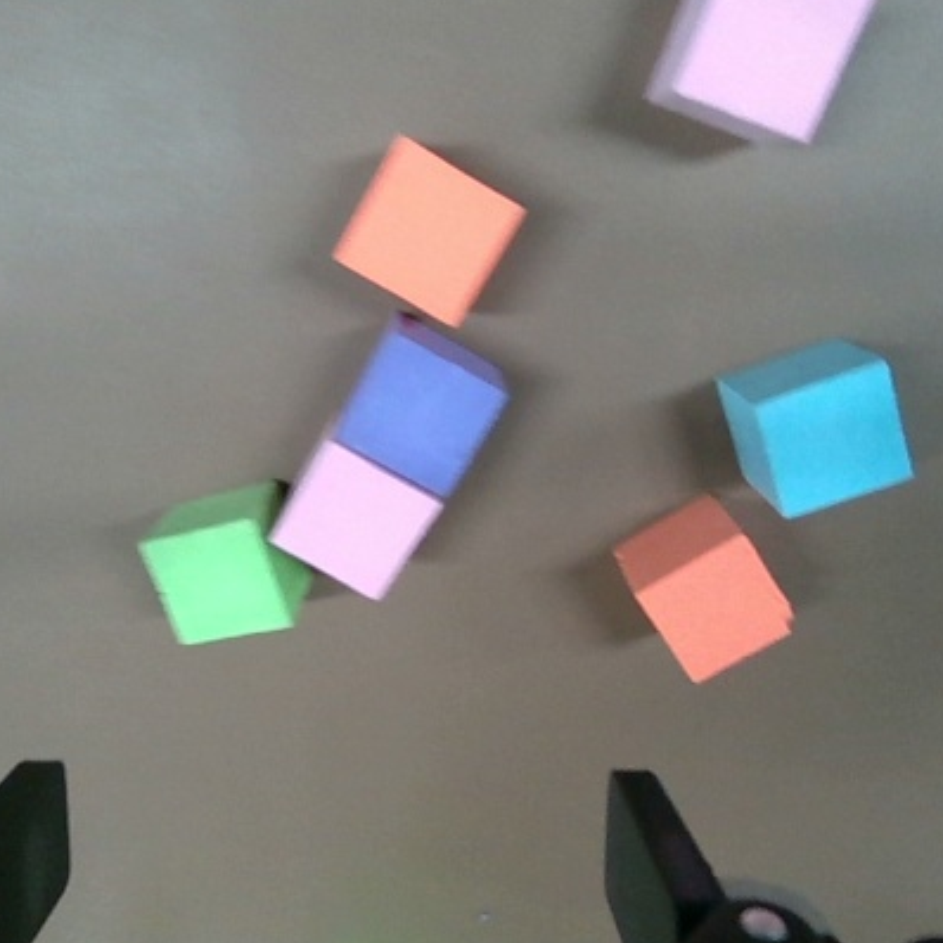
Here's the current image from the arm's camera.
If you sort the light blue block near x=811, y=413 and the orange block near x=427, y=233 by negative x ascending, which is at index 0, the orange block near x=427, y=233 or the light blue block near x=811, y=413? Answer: the light blue block
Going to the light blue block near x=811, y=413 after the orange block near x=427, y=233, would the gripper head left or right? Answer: right
